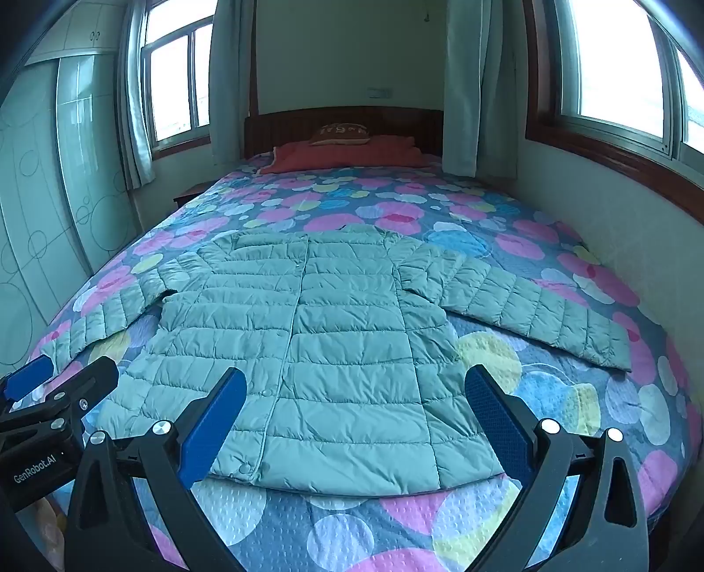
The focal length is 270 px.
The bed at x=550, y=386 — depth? 27.5 cm.
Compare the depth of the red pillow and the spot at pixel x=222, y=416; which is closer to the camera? The spot at pixel x=222, y=416.
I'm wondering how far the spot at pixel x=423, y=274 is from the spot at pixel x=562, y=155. 74.5 cm.
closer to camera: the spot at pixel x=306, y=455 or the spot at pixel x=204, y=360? The spot at pixel x=306, y=455.
